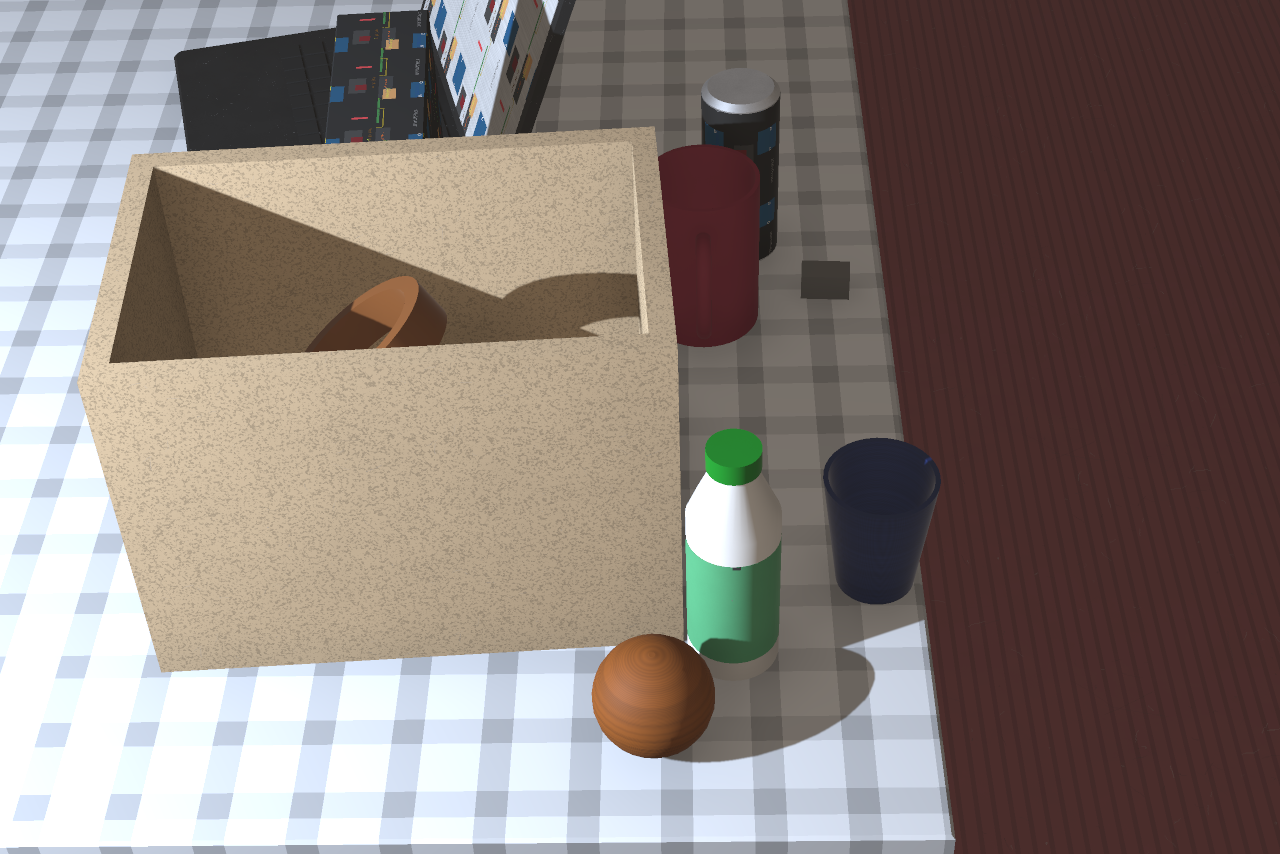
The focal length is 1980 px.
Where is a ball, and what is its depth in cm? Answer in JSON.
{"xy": [653, 696], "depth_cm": 103.5}
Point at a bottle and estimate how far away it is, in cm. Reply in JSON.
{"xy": [733, 560], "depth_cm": 105.2}
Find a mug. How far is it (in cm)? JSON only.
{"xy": [711, 242], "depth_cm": 127.6}
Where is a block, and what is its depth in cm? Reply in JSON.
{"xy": [825, 280], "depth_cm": 135.8}
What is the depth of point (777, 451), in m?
1.26
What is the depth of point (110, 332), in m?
1.01
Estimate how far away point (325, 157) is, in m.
1.13
